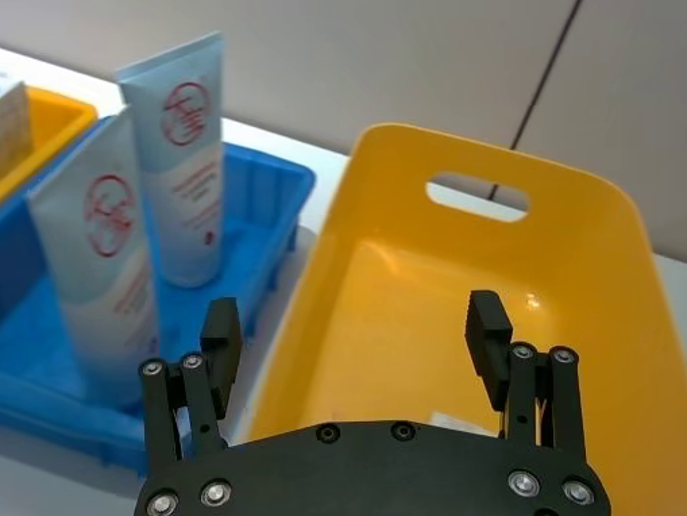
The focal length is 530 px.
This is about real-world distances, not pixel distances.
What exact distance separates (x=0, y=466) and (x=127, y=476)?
0.068 m

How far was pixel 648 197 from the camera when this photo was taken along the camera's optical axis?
0.476 m

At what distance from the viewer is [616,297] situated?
33.0cm

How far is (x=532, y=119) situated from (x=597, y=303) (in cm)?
18.2

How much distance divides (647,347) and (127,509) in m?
0.298

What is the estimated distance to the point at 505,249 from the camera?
0.403 meters

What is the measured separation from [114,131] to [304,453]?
0.571ft

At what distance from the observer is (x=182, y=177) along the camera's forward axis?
0.325 meters

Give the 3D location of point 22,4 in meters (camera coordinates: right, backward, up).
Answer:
(-0.330, -0.531, 0.260)

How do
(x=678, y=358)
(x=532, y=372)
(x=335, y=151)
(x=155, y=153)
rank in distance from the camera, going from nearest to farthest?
1. (x=532, y=372)
2. (x=678, y=358)
3. (x=155, y=153)
4. (x=335, y=151)

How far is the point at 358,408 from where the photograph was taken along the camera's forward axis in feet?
1.130

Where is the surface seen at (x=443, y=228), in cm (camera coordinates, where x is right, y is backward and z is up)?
(7.6, -40.9, 2.2)

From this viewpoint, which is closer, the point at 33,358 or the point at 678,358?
the point at 678,358

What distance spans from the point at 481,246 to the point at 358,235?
0.096 metres

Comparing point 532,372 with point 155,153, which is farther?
point 155,153

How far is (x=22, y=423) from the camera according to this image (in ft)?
0.945

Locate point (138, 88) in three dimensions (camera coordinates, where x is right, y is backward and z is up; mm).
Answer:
(-105, -269, 87)

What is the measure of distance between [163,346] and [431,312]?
7.71 inches

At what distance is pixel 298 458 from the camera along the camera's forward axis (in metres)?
0.116

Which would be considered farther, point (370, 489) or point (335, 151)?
point (335, 151)

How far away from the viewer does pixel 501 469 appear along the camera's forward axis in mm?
112

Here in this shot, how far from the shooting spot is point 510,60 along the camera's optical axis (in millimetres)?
425

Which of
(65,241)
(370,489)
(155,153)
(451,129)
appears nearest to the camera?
(370,489)
